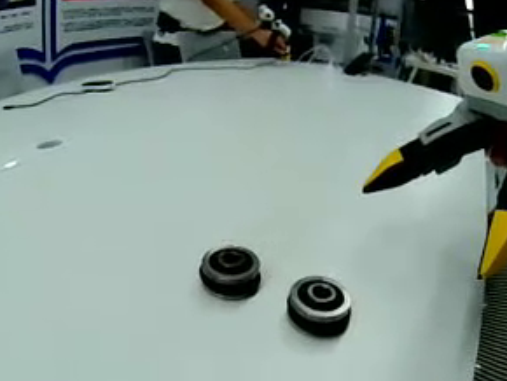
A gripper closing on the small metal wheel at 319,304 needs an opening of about 4.1cm.
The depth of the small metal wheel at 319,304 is 22.9cm.
